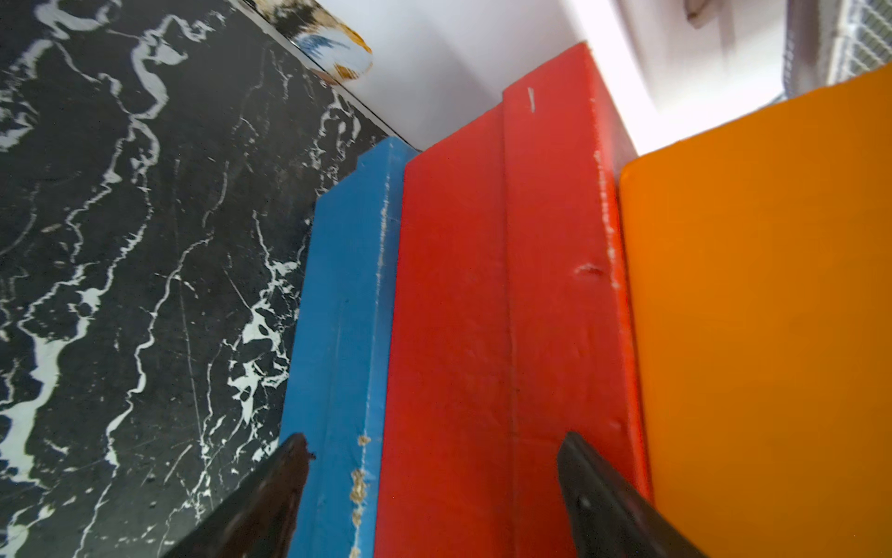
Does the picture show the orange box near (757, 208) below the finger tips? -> No.
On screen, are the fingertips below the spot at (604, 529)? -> No.
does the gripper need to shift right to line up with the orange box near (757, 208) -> yes
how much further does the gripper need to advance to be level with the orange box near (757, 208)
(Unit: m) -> Something like 0.015 meters.
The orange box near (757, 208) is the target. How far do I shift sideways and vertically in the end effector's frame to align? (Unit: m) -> The gripper should go 0.082 meters to the right and 0.066 meters up.
